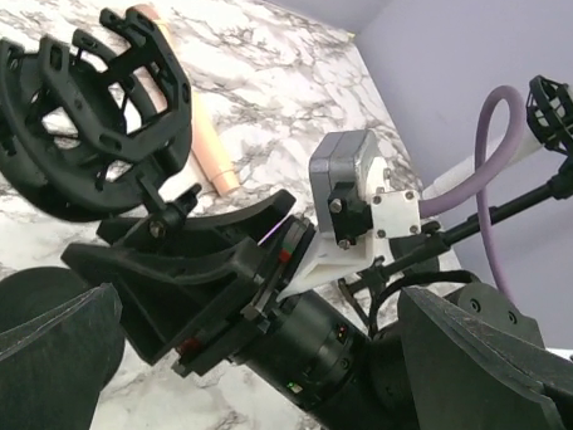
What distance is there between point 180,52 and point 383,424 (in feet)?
1.721

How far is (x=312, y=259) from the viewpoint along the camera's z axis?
227 mm

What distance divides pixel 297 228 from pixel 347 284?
377mm

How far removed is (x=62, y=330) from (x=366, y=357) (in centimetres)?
18.1

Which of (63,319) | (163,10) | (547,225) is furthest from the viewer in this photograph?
(547,225)

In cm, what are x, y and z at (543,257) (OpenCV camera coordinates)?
(43.3, 7.1, 82.5)

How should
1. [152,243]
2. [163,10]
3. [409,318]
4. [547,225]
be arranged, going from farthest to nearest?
[547,225] → [163,10] → [152,243] → [409,318]

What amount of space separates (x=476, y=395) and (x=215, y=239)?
0.647 feet

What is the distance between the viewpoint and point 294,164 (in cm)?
68.2

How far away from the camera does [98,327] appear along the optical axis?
0.131 meters

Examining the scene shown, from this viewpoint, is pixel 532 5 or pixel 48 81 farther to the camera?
pixel 532 5

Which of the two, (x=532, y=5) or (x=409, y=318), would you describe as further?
(x=532, y=5)

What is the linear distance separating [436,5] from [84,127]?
88.7 centimetres

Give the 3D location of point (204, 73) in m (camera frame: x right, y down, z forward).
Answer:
(-0.106, -0.181, 0.641)

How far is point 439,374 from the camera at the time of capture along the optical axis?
0.364 feet

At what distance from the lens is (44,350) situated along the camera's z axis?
0.328ft

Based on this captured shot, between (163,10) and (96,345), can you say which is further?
(163,10)

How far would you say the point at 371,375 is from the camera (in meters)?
0.251

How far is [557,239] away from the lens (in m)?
0.810

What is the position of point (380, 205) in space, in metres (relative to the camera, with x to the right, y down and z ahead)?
(0.040, -0.004, 0.210)

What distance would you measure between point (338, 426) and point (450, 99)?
0.789m

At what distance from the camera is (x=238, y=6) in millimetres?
777

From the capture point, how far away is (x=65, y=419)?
109 millimetres
